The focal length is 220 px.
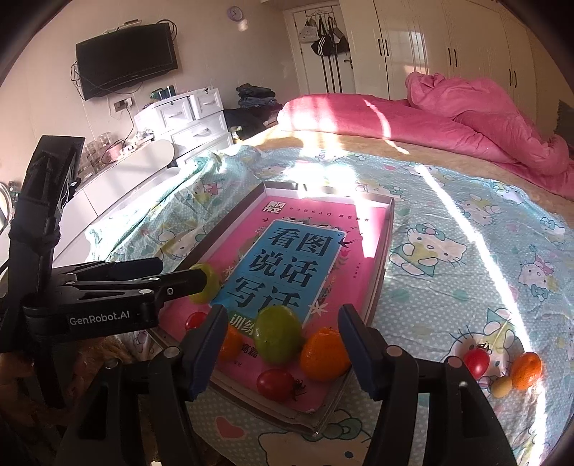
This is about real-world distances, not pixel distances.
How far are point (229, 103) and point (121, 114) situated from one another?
114.4cm

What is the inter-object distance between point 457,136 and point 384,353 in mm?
764

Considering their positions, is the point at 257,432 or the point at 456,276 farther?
the point at 456,276

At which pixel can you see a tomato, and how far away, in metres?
(275, 384), 0.147 metres

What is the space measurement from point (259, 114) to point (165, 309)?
6.209 feet

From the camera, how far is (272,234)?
310mm

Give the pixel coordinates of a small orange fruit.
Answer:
(526, 370)

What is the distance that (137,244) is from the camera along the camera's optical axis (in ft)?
1.167

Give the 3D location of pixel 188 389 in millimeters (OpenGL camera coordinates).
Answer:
(-34, -48, -60)

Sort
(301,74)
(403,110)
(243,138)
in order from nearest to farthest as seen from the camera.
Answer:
1. (403,110)
2. (243,138)
3. (301,74)

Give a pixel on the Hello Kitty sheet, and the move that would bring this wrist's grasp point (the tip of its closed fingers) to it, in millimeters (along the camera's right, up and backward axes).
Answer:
(466, 251), offset (254, 36, -102)

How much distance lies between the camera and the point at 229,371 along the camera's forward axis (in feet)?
0.593

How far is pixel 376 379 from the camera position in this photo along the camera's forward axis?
0.066 meters

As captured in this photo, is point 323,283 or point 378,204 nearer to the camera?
point 323,283

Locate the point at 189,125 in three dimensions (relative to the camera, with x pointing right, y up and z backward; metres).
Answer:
(-0.626, 0.822, -1.176)

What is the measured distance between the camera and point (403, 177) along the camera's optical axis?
395 millimetres

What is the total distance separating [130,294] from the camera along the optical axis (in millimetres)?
92

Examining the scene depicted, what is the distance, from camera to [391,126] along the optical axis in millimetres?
577

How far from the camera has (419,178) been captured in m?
0.386

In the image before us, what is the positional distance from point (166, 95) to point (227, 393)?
5.379 feet
